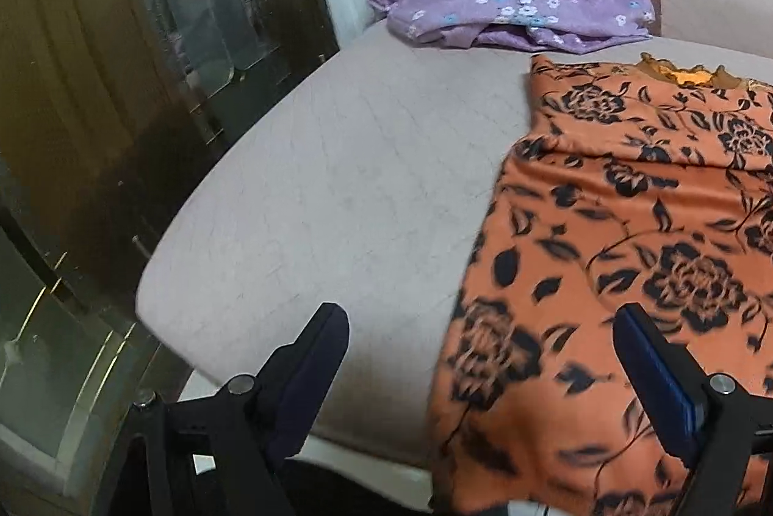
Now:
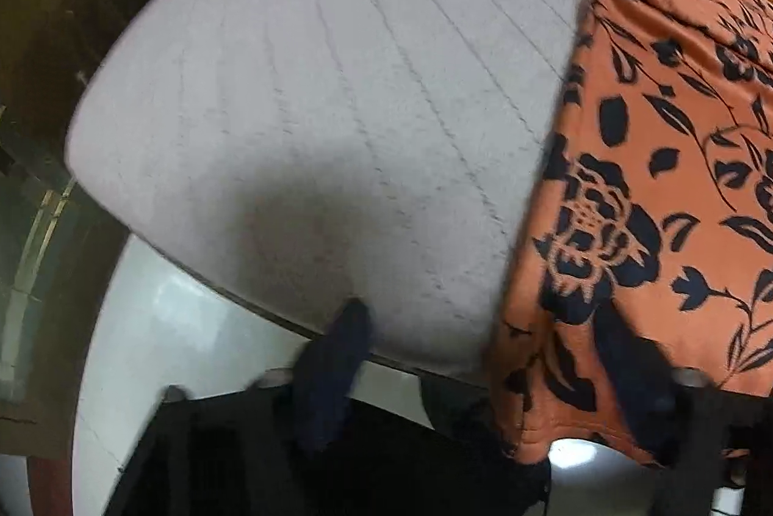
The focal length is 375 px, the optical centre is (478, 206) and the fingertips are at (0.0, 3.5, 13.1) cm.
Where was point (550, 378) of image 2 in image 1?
[470, 447]
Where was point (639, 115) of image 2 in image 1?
[528, 258]
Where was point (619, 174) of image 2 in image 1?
[507, 307]
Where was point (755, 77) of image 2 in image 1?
[650, 186]
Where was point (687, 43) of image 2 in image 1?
[583, 181]
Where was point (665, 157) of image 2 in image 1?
[548, 286]
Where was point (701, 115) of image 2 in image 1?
[589, 240]
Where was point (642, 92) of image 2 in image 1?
[534, 238]
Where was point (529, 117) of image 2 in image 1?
[449, 277]
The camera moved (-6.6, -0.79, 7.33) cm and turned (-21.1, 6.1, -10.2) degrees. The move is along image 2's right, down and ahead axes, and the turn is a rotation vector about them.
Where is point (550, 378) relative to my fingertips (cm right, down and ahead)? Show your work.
Same point in image 1: (470, 447)
Lens distortion: too large to triangulate
Depth: about 11.4 cm
Right of the camera: about 2.4 cm
Down from the camera: about 5.7 cm
From the fingertips = (right, down, depth) - fingertips = (2.4, 5.7, 11.4) - (0.0, 3.5, 13.1) = (2.4, 2.2, -1.7) cm
Between the fingers? maybe
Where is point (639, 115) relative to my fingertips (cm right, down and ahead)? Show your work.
Same point in image 1: (528, 258)
Lens distortion: too large to triangulate
Depth: about 15.8 cm
Right of the camera: about 7.4 cm
Down from the camera: about -4.2 cm
From the fingertips = (right, down, depth) - fingertips = (7.4, -4.2, 15.8) - (0.0, 3.5, 13.1) = (7.4, -7.7, 2.7) cm
Between the fingers? no
